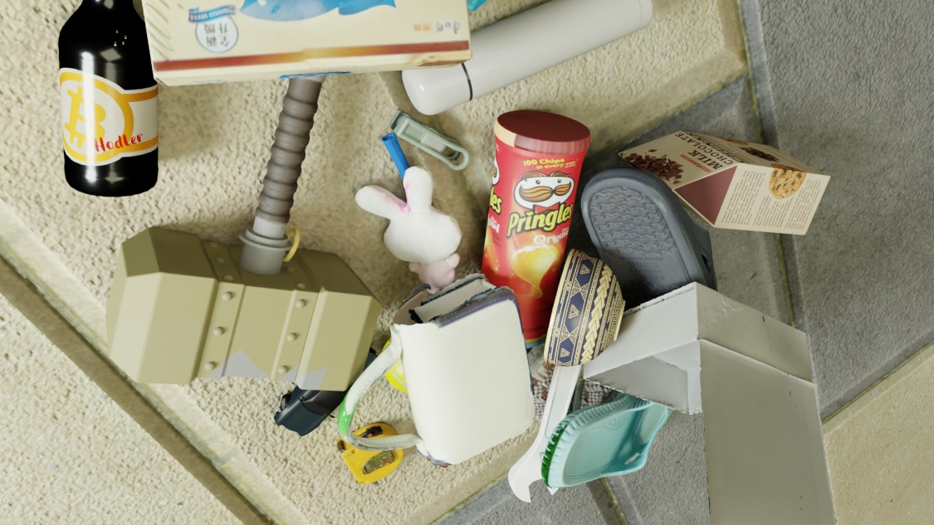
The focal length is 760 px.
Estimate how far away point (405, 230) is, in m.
0.668
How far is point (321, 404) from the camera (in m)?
0.710
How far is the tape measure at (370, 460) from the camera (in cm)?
79.5
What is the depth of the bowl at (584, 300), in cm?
73.0
